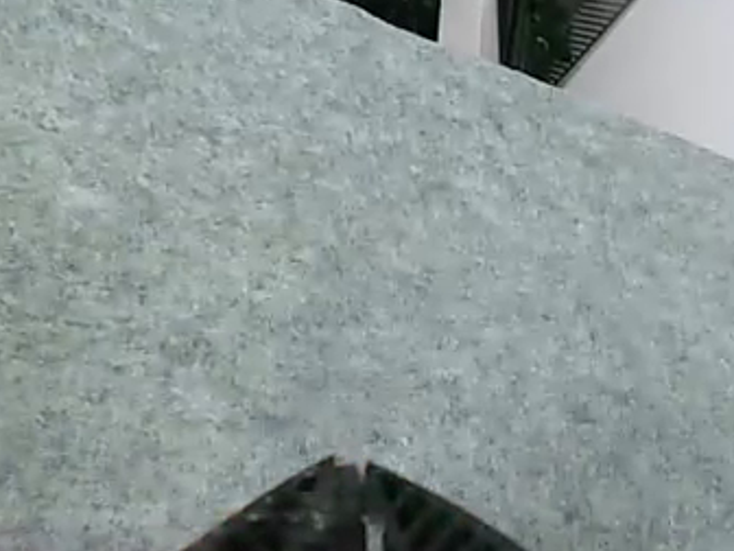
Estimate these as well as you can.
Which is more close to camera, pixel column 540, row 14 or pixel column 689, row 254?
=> pixel column 689, row 254
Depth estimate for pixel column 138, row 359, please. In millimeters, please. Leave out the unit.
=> 292
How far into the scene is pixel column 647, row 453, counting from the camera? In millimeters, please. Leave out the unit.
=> 339
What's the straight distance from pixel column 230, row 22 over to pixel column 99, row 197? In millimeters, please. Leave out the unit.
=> 83
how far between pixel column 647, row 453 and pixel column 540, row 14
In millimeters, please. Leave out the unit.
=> 857
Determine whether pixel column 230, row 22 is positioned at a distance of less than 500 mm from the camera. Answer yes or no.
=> Yes
